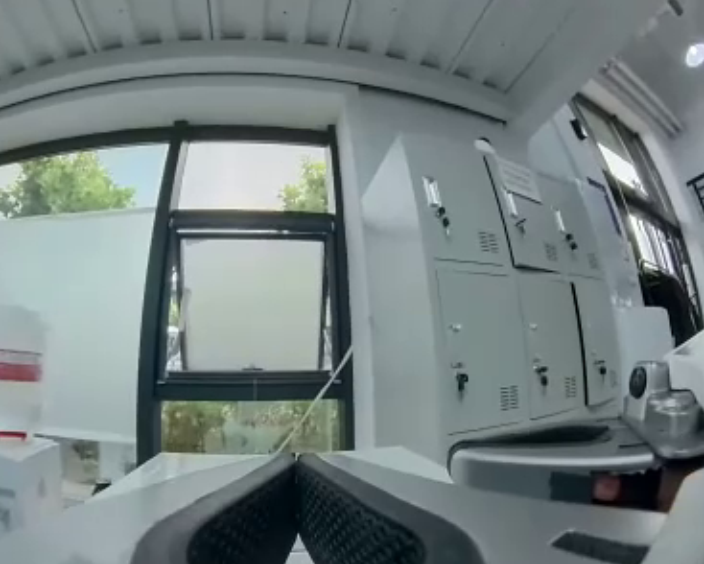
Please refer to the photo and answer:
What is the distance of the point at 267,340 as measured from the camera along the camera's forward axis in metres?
1.384

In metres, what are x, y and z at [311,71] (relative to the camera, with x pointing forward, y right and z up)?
(1.453, -0.177, 1.181)

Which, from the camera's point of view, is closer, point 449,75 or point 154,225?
point 154,225

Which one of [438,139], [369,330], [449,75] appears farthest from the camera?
[449,75]

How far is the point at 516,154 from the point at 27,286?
308.5cm

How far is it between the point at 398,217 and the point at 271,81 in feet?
3.806

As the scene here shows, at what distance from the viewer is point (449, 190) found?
887 millimetres

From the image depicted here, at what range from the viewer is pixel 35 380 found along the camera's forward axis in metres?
0.556

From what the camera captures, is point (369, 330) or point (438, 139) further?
point (369, 330)

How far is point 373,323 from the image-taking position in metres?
1.108

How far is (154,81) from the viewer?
1206 mm

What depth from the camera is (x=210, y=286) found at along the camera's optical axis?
1.367 metres

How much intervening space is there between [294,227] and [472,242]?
915 mm

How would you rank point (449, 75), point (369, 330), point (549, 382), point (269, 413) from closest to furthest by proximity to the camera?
point (549, 382) → point (369, 330) → point (269, 413) → point (449, 75)

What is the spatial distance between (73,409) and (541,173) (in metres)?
2.331

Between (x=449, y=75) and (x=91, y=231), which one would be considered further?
(x=449, y=75)

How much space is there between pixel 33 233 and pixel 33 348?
1035 millimetres

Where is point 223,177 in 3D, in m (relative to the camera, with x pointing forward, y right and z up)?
(1.506, -0.705, 0.613)

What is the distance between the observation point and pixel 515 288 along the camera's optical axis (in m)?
0.846

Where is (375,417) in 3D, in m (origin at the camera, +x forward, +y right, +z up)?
(1.011, 0.098, -0.494)

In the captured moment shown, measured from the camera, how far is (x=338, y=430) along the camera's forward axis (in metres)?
1.277

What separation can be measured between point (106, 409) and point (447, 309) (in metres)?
1.486

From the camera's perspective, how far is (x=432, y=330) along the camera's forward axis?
72.5 cm
